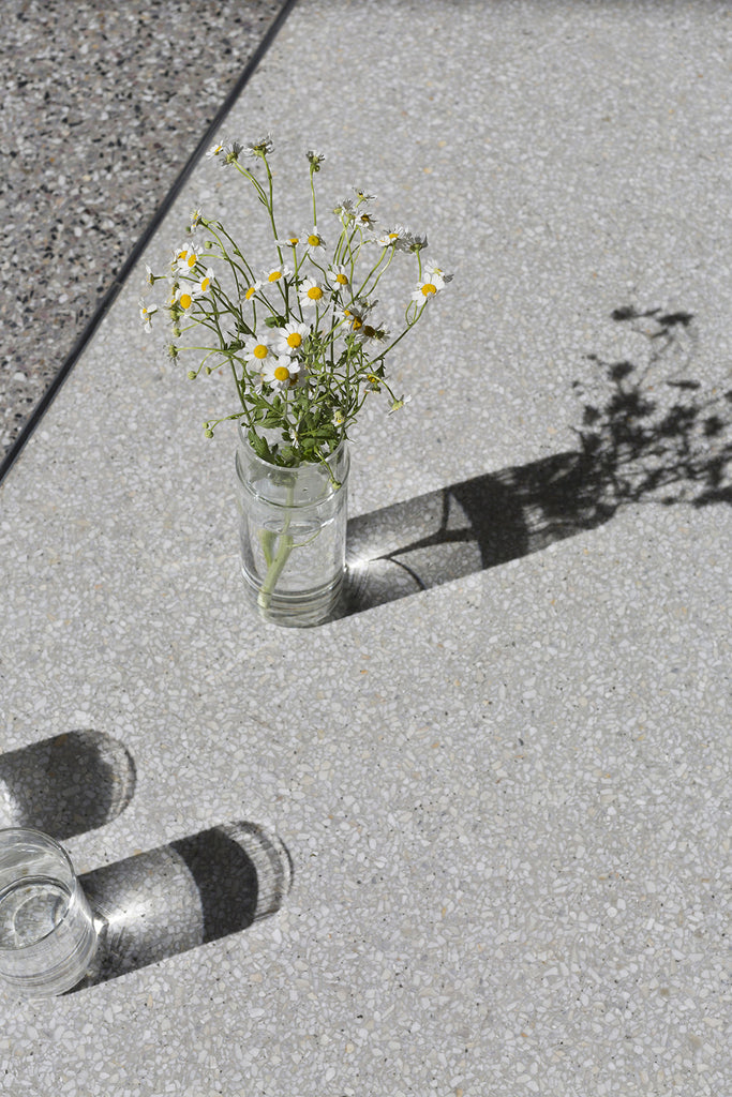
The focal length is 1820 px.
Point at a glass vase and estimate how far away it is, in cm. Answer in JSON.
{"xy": [293, 536], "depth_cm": 123.1}
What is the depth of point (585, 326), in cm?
146.1
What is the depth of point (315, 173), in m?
1.526
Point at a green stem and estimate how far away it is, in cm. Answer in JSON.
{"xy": [279, 555], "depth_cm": 124.7}
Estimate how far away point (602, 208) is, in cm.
153.1
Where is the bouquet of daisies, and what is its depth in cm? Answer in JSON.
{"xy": [292, 316], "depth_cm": 109.1}
